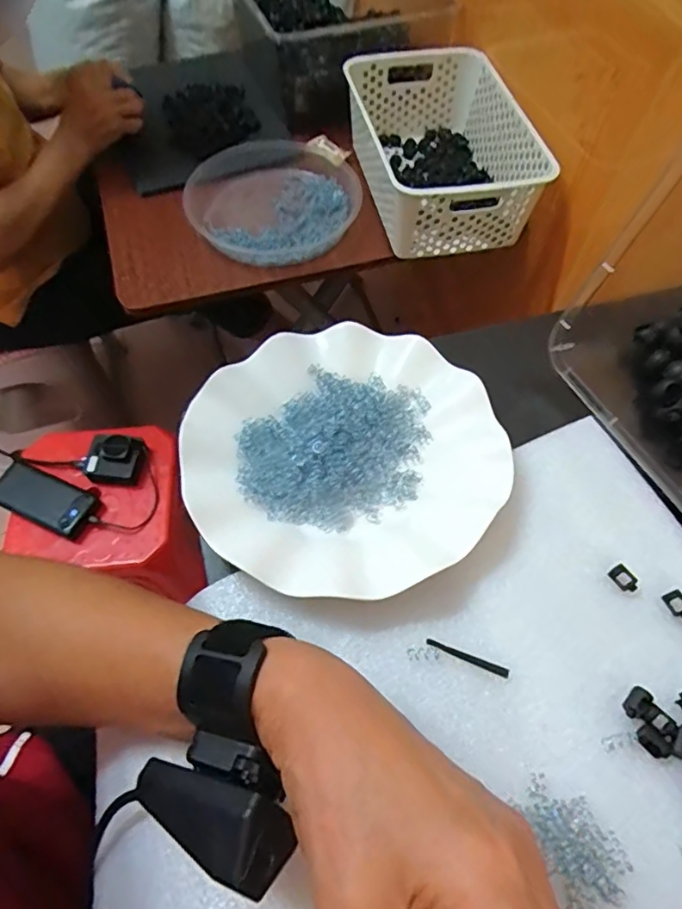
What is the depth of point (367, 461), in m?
0.31
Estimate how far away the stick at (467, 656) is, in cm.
27.9
